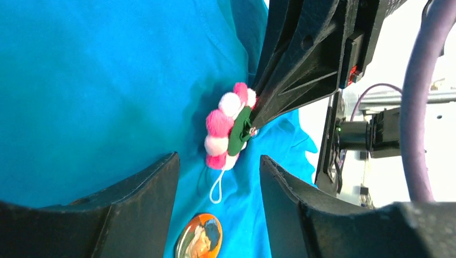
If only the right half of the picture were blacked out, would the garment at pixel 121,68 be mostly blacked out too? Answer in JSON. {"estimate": "no"}
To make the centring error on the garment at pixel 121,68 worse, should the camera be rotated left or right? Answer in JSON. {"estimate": "right"}
